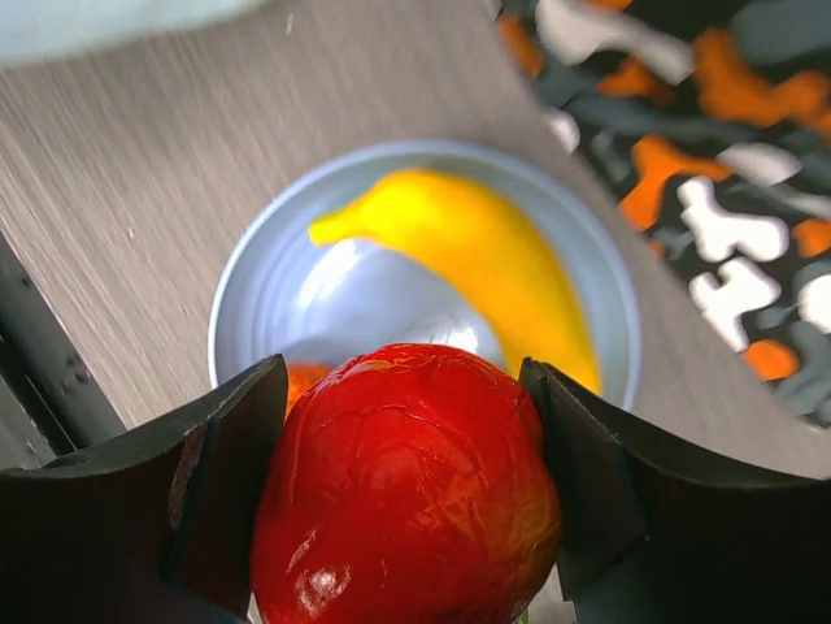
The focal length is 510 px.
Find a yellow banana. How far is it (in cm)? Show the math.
Pixel: (439, 220)
Edges: (366, 192), (590, 341)
Size in pixels = √((590 - 366)² + (341 - 192)²) = 269 px
Actual size ≈ 11.6 cm
Depth = focal length · actual size / size in pixels = 510 · 11.6 / 269 = 22.0 cm
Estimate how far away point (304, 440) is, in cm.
10.7
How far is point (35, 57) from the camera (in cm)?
23.1
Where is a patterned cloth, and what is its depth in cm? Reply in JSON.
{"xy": [694, 103], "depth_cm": 18.6}
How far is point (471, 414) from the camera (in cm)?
10.8
